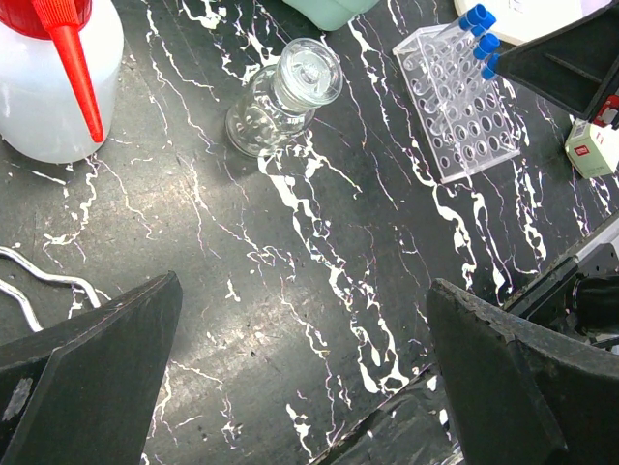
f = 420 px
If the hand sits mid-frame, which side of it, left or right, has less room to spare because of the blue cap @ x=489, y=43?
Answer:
Right.
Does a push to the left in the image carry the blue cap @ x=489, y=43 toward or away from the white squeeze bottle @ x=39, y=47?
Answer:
Toward.
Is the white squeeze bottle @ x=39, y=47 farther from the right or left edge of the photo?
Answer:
Right.
